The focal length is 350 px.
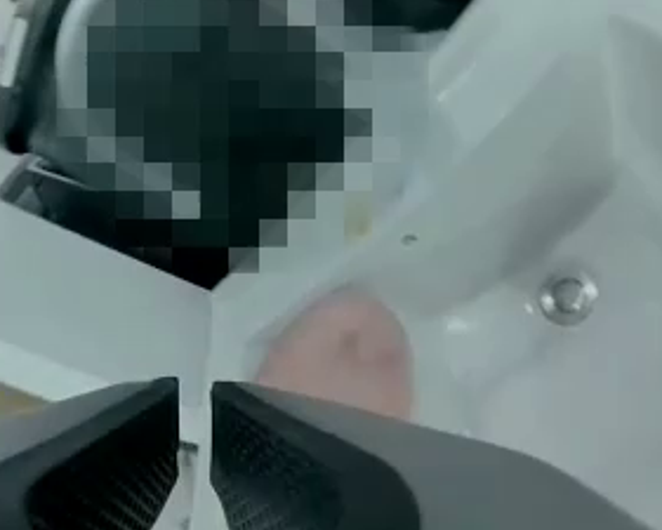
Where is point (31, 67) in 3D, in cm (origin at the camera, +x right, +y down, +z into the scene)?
(-49.6, -34.3, 40.4)

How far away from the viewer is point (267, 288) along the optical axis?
0.538 metres

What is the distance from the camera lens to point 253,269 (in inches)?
22.58

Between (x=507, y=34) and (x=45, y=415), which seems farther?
(x=507, y=34)

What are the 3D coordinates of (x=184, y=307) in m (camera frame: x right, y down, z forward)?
(-0.257, 0.083, 0.612)

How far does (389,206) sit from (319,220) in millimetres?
115

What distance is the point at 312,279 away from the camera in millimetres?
479

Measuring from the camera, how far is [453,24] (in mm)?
629

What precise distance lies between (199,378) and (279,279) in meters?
0.219

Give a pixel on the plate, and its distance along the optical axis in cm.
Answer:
(347, 349), 45.1 cm

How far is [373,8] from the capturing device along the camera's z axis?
0.637 meters

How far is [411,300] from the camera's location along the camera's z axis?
47.9 centimetres

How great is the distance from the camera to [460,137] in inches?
14.10

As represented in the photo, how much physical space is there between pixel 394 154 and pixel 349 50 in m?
0.158

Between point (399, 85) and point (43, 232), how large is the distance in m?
0.573

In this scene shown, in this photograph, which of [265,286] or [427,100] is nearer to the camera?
[427,100]

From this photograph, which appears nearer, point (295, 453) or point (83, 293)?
point (295, 453)

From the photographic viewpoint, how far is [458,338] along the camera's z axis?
0.463 m
